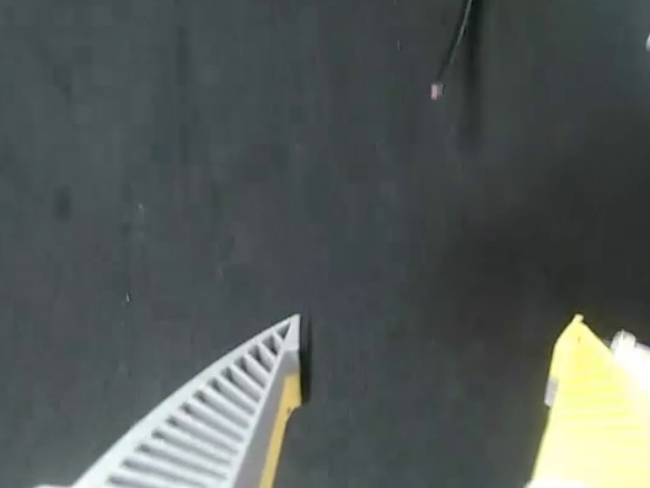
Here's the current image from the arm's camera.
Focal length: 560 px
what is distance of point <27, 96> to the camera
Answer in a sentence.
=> The camera is 24.0 cm from point <27, 96>.
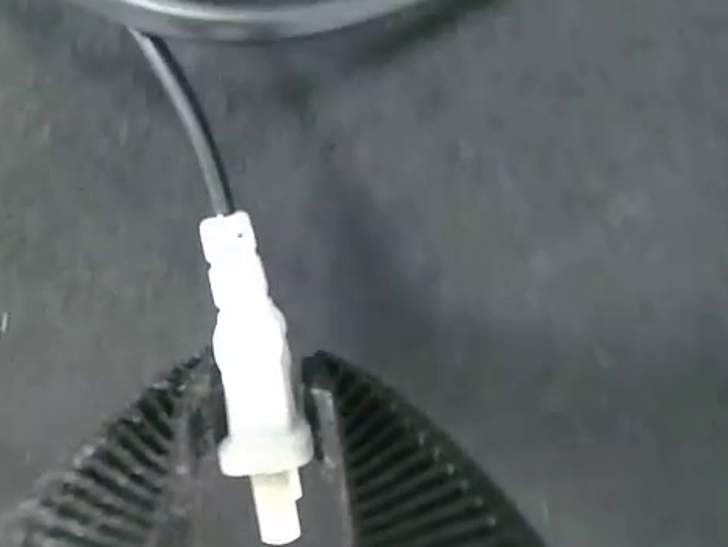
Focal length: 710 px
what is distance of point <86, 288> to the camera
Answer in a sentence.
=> The camera is 14.9 cm from point <86, 288>.
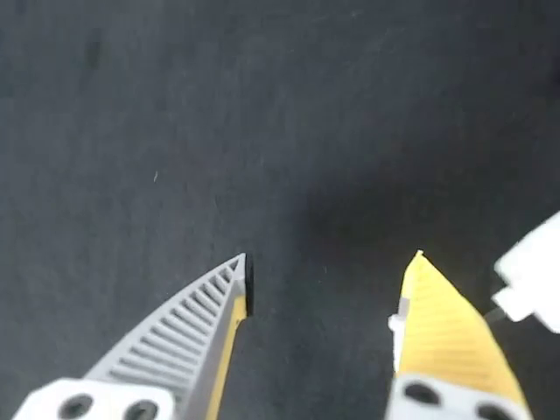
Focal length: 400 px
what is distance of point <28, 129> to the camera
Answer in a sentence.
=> The camera is 15.4 cm from point <28, 129>.
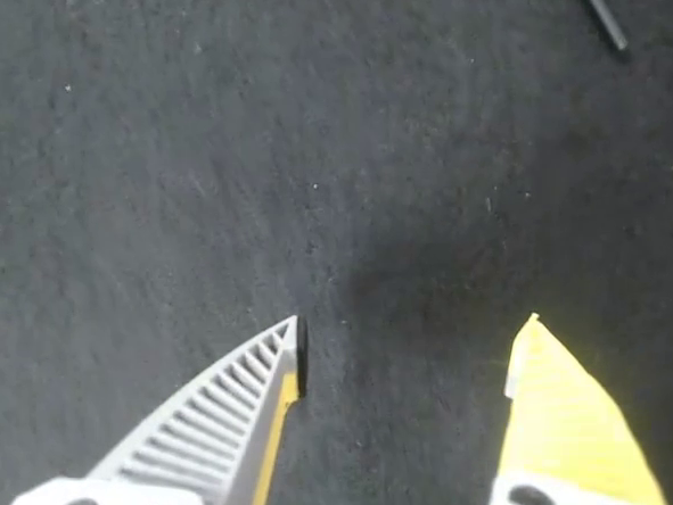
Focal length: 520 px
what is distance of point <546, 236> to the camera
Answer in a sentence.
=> The camera is 13.7 cm from point <546, 236>.
